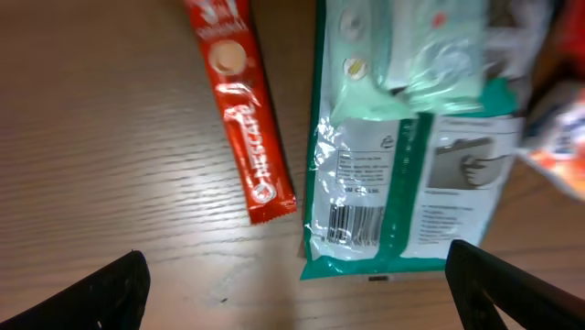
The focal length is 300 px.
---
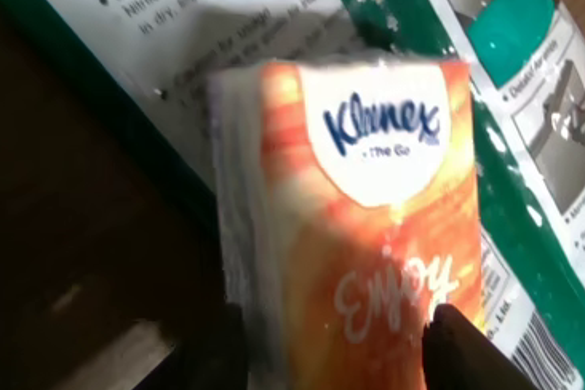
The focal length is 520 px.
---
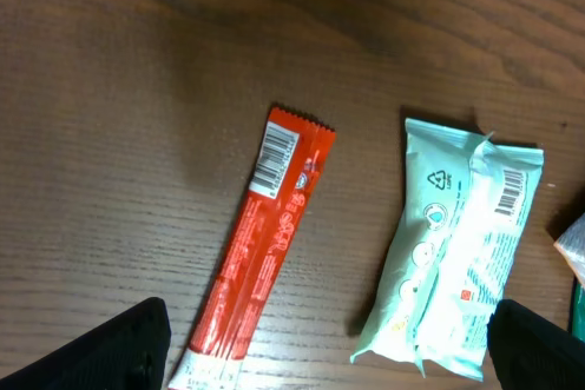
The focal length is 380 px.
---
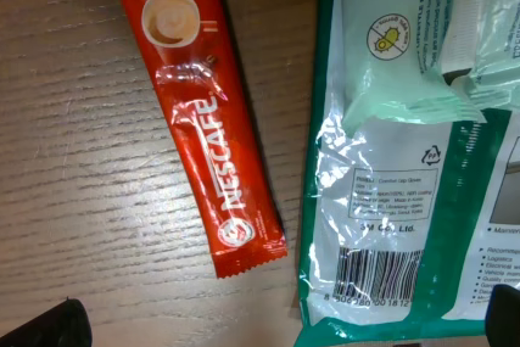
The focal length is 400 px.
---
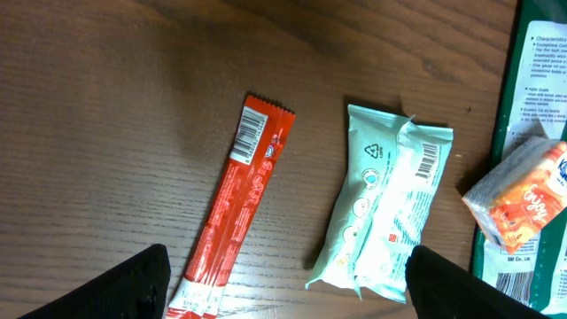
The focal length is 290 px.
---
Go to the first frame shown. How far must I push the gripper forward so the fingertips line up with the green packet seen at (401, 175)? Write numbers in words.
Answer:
Ten centimetres
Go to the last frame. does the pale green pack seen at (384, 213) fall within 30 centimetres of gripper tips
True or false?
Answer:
True
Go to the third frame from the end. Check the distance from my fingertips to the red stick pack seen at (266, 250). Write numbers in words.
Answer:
Nine centimetres
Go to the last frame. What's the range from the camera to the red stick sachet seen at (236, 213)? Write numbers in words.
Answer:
Eighteen centimetres
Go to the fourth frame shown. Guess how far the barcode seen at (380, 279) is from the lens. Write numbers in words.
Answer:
Eighteen centimetres
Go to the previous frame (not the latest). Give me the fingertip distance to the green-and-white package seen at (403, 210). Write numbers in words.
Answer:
Nine centimetres
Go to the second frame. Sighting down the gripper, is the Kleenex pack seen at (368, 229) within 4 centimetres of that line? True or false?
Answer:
True
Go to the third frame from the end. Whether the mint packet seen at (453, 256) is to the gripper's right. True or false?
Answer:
True
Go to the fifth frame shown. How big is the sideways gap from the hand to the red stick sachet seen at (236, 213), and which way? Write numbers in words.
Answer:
Left by three centimetres
